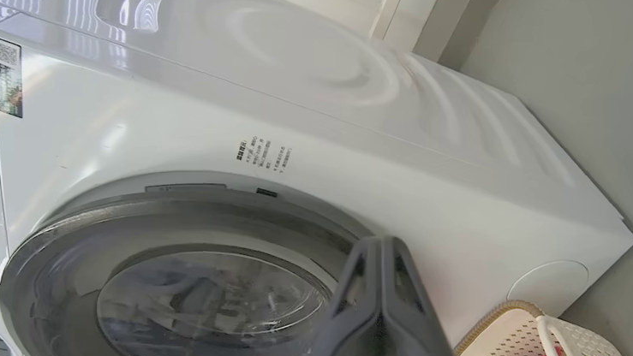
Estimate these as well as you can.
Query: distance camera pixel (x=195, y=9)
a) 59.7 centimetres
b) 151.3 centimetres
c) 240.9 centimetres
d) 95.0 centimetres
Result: a
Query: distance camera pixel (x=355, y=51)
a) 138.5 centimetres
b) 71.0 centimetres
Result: b
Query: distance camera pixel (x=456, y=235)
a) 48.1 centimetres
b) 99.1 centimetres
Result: a
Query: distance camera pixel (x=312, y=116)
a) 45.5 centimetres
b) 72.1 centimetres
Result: a
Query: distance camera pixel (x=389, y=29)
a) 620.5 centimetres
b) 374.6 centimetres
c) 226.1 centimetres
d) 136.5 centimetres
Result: d
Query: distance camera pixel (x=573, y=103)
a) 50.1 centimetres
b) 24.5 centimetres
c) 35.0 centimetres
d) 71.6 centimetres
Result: d
